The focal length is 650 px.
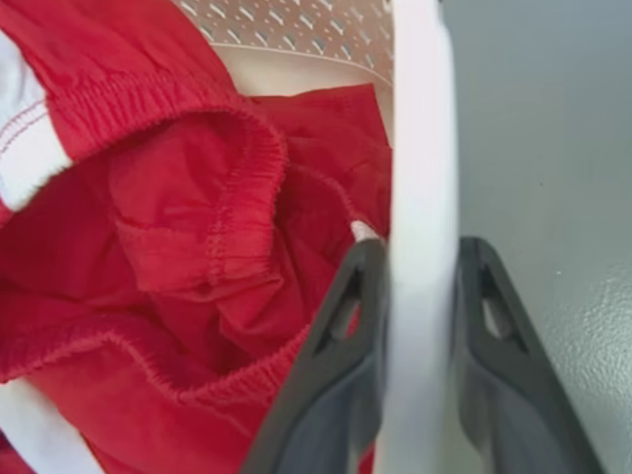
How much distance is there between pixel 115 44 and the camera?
0.607 feet

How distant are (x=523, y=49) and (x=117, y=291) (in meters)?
0.174

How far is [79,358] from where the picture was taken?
7.96 inches

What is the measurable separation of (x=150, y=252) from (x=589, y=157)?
167mm

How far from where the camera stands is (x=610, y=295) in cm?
24.0

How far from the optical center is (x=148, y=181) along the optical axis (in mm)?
188

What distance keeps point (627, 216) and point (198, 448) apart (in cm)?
17.5

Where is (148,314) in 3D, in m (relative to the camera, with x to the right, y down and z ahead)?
(-0.050, 0.023, 0.204)

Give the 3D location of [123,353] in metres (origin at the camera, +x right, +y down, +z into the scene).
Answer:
(-0.056, 0.034, 0.199)

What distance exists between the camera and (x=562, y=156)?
0.246m

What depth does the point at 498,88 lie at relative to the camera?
24.9cm

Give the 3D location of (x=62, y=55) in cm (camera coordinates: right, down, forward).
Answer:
(-6.5, -4.7, 17.3)

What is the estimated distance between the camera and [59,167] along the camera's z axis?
0.552 feet

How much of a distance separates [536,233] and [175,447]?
0.493 ft

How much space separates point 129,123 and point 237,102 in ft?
0.098

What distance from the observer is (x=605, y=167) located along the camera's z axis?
9.53 inches

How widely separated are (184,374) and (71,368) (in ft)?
0.110

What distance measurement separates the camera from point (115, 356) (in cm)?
20.1
